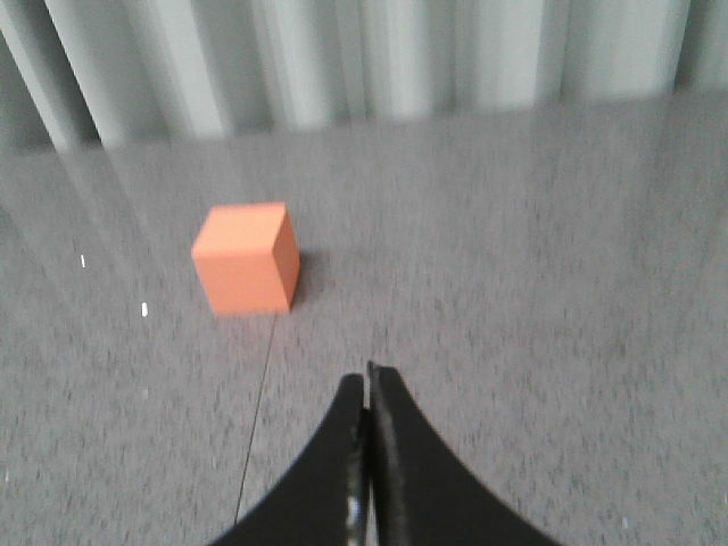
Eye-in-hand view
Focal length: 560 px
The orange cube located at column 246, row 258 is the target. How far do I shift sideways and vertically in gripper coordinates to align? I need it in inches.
left: 3.4 in / down: 2.7 in
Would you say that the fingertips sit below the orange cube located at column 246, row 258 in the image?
yes
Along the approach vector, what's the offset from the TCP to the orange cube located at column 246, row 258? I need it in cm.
27.5 cm
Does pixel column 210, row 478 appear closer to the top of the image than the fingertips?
no
